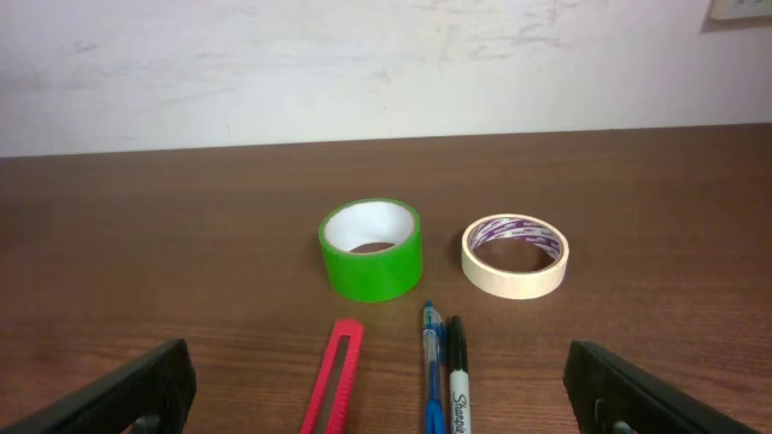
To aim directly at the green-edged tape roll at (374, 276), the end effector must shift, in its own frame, down.
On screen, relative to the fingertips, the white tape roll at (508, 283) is higher.
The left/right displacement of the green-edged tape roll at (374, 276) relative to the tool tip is 8 mm left.
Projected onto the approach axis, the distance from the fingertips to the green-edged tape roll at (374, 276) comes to 201 mm.
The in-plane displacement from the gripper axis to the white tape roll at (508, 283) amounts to 101 mm right and 112 mm down.
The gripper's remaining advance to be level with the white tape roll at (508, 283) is 196 mm.
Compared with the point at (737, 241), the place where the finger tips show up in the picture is lower.
